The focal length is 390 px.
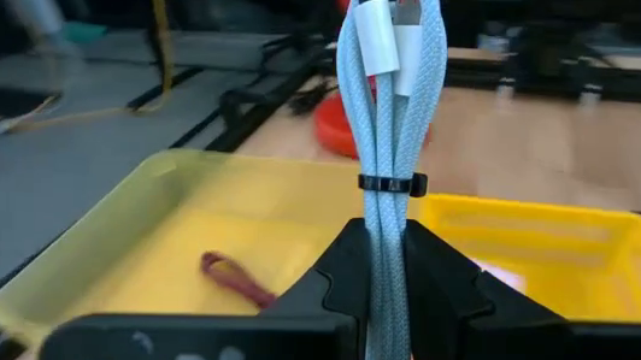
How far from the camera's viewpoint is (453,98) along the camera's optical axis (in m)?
0.552

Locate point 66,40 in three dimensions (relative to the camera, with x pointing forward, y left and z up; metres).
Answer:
(3.944, 2.536, 1.401)

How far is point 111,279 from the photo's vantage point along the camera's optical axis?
0.332 meters

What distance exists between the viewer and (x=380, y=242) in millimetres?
95

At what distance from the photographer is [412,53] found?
90 millimetres

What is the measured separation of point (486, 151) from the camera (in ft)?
1.443

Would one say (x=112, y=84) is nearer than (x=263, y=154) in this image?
No

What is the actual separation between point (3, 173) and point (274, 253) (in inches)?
102.91

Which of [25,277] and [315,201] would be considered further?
[315,201]

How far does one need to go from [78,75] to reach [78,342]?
4.077 m

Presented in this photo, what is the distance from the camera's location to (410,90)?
0.092 m

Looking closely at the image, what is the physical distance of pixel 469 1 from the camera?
31.80 inches

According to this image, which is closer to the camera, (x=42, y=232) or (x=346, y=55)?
(x=346, y=55)

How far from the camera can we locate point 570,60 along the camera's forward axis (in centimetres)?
52.9

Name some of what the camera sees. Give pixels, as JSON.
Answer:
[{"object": "coiled light-blue cable", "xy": [392, 106]}]

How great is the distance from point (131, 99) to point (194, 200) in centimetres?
288.8

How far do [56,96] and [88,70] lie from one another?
0.516 m

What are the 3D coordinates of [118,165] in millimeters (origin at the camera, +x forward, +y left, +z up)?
(2230, 1132, 82)
